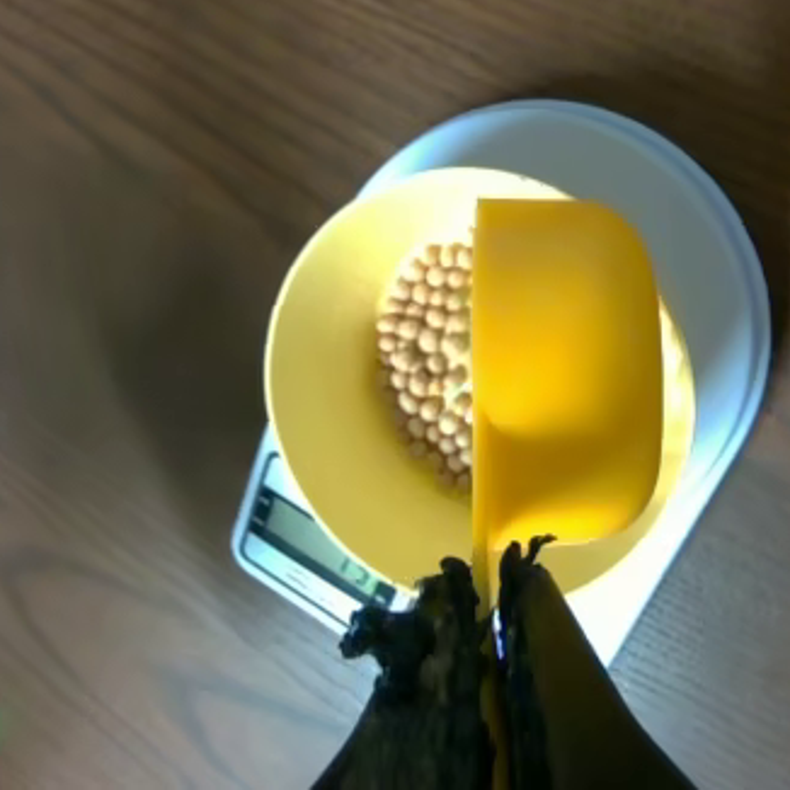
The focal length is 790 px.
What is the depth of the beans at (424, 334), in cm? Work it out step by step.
Real span ≈ 6.5 cm
Endpoints: (424, 245), (424, 444)
Span in pixels = 444 − 245 = 199 px
Depth = focal length × real span / span in pixels = 790 × 6.5 / 199 = 25.8 cm
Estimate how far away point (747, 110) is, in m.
0.250
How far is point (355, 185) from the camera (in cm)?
30.0
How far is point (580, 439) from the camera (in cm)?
10.4
